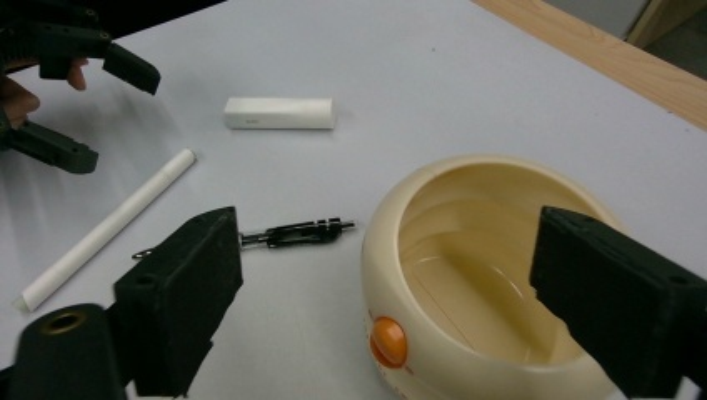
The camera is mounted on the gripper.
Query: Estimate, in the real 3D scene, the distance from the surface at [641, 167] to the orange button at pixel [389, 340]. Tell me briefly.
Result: Straight line: 25.7 cm.
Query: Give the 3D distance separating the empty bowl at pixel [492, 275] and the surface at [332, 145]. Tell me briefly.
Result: Roughly 15.5 cm.
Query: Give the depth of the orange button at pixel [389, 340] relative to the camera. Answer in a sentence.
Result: The orange button at pixel [389, 340] sits about 11.9 cm away.
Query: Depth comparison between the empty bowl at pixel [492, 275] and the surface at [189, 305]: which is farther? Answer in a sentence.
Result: The empty bowl at pixel [492, 275], it's more distant.
